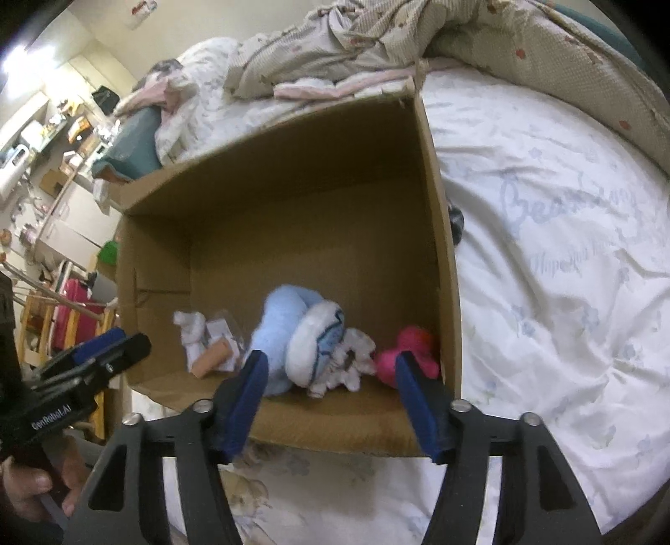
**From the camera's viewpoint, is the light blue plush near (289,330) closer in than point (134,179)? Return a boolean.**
true

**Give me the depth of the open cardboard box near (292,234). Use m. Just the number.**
0.236

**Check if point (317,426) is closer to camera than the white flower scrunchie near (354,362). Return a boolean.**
true

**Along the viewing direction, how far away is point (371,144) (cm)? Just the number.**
15.0

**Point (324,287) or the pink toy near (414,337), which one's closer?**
pink toy near (414,337)

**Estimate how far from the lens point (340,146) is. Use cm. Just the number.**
15.3

